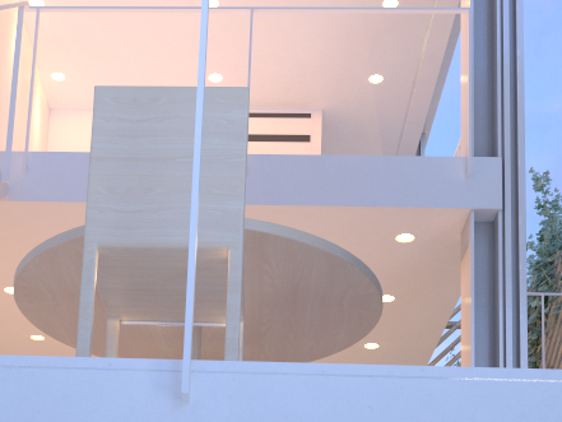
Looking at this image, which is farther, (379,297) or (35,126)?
(35,126)

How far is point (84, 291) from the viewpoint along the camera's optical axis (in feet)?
4.14

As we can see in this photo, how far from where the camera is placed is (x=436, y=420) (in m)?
1.04

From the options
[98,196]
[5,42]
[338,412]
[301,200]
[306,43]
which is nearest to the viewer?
[338,412]

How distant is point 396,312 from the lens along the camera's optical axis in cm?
394

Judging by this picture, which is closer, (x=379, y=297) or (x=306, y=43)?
(x=379, y=297)

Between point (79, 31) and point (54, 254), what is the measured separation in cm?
304

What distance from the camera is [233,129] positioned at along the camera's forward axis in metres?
1.36

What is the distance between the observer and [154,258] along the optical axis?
1310mm

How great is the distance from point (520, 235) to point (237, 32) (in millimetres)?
1734

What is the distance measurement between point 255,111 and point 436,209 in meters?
1.85

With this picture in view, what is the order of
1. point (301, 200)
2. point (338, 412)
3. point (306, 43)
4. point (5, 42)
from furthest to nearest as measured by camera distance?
point (306, 43) > point (5, 42) > point (301, 200) > point (338, 412)

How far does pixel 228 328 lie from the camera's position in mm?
1243

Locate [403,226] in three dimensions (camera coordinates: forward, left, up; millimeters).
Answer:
(3356, -368, -58)

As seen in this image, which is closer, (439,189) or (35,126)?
(439,189)

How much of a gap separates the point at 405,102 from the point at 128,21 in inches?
49.6

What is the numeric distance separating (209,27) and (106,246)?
329 cm

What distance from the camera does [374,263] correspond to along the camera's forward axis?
3583 mm

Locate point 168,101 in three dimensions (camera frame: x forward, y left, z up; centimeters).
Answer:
(138, 14, 13)

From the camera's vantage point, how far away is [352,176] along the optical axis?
3295 millimetres

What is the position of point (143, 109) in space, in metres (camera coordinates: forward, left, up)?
(1.37, 0.17, 0.12)

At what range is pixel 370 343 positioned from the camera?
13.8 ft

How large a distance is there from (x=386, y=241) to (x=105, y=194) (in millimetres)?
2200
